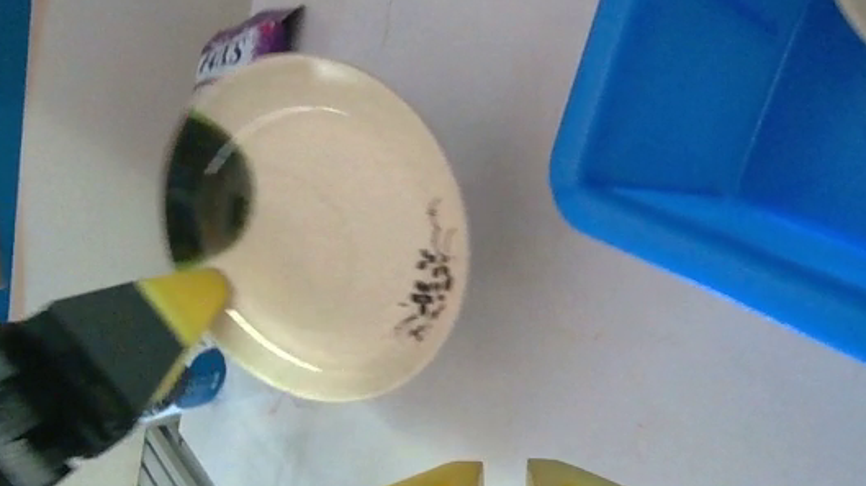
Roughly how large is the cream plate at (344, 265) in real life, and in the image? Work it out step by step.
Physical size ≈ 14.5 cm
Edge pixels: (320, 60), (352, 397)
Apparent size = √((352 - 320)² + (397 - 60)²) = 339 px
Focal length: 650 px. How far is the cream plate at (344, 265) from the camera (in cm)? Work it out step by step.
Distance = focal length · physical size / apparent size = 650 · 14.5 / 339 = 27.8 cm
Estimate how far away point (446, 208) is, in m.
0.258
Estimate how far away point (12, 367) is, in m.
0.242
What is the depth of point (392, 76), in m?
0.383
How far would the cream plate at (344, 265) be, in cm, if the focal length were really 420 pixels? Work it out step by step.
Distance = focal length · physical size / apparent size = 420 · 14.5 / 339 = 18.0 cm
